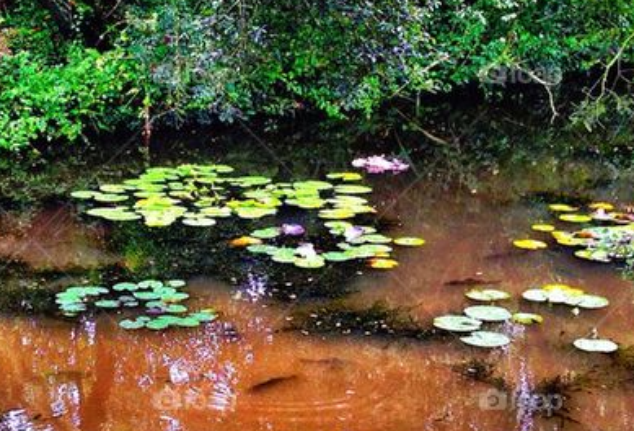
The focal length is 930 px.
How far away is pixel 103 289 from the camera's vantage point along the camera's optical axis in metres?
6.34

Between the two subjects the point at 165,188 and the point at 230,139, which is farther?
the point at 230,139

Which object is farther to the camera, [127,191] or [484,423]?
[127,191]

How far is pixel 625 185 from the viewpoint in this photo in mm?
9782

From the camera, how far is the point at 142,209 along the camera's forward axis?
798cm

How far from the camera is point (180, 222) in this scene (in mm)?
7889

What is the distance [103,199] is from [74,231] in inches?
30.2

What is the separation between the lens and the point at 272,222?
8.01 meters

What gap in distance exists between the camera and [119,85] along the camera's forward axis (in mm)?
10446

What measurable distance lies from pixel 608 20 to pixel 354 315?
2467mm

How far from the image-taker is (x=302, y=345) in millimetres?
5793

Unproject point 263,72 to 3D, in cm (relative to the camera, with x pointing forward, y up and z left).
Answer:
(1063, 164, 62)

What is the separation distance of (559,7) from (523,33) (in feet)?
4.82

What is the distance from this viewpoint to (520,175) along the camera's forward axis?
1018 centimetres

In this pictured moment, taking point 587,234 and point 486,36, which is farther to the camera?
point 486,36

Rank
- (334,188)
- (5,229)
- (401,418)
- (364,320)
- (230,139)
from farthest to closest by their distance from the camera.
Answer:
(230,139), (334,188), (5,229), (364,320), (401,418)

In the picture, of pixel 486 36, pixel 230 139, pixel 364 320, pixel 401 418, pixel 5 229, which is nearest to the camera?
pixel 401 418

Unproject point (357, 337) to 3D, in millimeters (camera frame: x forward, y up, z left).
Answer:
(5949, -734, -226)

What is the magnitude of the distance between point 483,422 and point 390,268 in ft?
6.83

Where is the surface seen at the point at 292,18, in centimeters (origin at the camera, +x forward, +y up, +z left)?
(579, 123, 16)

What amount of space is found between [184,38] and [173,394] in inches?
134

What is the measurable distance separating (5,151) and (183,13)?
3.01 metres

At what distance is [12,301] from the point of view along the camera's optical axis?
20.1 ft
